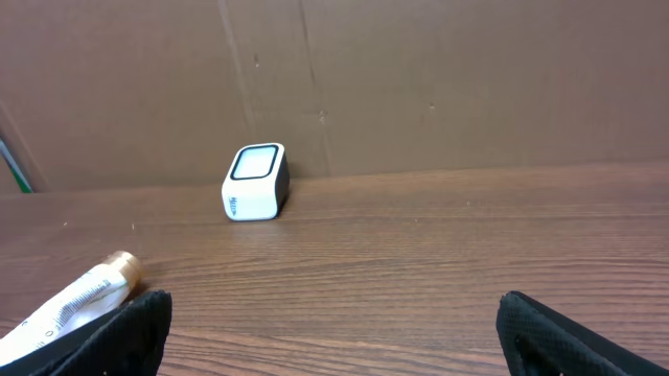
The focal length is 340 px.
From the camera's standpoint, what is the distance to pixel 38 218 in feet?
2.284

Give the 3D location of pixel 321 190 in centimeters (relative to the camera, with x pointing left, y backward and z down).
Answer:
(1.8, -60.8, 0.7)

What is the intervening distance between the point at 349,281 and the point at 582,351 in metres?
0.327

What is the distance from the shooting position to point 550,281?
0.334 metres

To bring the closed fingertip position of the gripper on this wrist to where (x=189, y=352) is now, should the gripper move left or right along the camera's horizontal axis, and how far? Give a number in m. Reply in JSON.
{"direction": "left", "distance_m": 0.136}

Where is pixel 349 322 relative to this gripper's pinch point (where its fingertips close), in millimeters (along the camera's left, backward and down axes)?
(-18, -233, 97)

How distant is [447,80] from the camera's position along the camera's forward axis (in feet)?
1.786

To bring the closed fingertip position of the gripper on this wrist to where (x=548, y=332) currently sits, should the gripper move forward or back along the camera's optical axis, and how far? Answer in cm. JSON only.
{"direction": "back", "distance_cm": 2.2}

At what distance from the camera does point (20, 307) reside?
16.91 inches

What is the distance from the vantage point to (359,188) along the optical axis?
59.4 cm

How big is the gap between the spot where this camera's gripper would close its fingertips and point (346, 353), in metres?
0.231

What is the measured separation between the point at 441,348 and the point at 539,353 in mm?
237

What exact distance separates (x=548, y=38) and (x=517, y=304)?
1.779 feet

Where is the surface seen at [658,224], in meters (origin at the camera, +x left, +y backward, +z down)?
(-0.376, -0.387, 0.043)

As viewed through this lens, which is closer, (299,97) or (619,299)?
(619,299)

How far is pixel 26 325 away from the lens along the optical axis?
326mm

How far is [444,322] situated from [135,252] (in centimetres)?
45.0

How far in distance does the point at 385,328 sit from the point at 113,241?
47.2 cm

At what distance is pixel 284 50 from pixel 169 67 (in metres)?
0.240

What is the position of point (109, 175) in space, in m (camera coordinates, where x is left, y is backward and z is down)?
(0.539, -0.815, -0.026)

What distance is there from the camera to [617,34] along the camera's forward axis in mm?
468

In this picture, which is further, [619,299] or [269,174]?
[269,174]

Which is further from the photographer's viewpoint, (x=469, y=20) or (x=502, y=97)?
(x=502, y=97)

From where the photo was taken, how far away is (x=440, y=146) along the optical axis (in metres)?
0.595

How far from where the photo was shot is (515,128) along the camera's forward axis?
0.553 meters

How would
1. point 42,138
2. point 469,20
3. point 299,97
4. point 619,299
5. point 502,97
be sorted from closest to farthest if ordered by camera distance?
point 619,299
point 469,20
point 502,97
point 299,97
point 42,138

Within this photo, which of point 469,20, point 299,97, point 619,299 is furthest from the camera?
point 299,97
